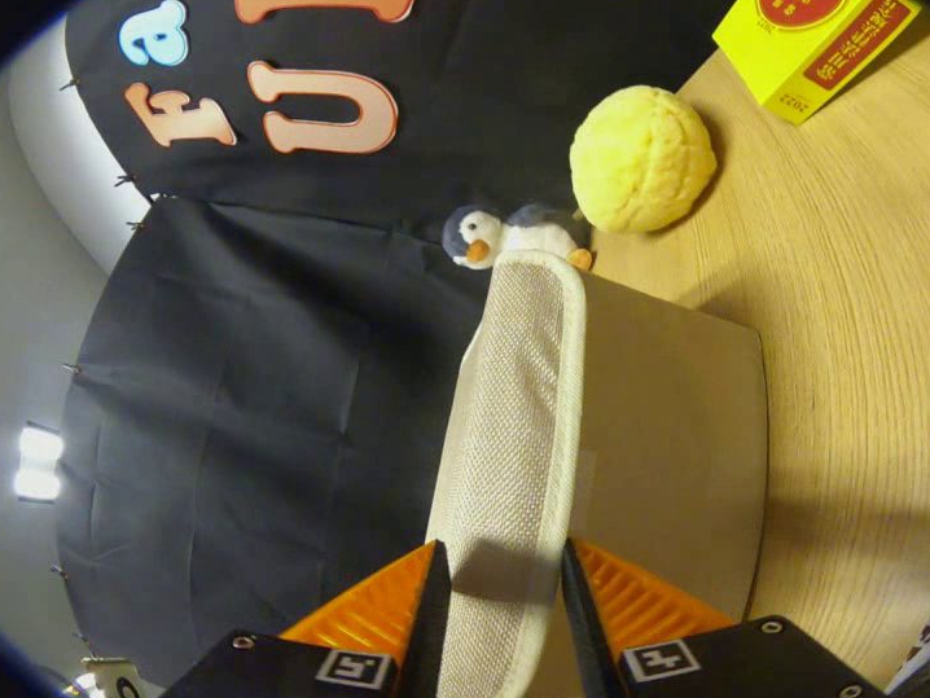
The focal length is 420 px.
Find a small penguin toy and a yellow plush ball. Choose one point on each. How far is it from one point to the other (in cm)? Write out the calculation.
Small penguin toy: at (543, 228), depth ~ 56.0 cm
Yellow plush ball: at (641, 150), depth ~ 29.8 cm
Difference in the image plane ~ 6.0 cm
Depth difference = 56.0 - 29.8 = 26.2 cm
Straight-line distance = sqrt(difference in the image plane**2 + depth difference**2) = sqrt(6.0**2 + 26.2**2) = 26.9 cm
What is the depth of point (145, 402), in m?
0.835
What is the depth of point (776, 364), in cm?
23.2
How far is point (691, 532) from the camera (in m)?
0.181
